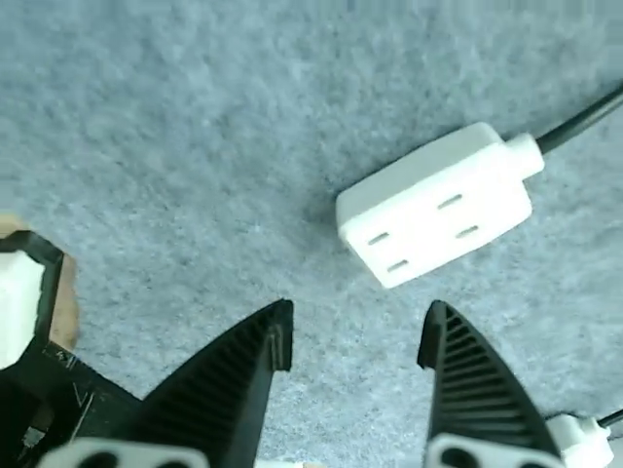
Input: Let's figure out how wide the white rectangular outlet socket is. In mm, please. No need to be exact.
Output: 35mm wide.
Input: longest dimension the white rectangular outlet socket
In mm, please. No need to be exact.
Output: 59mm or so.
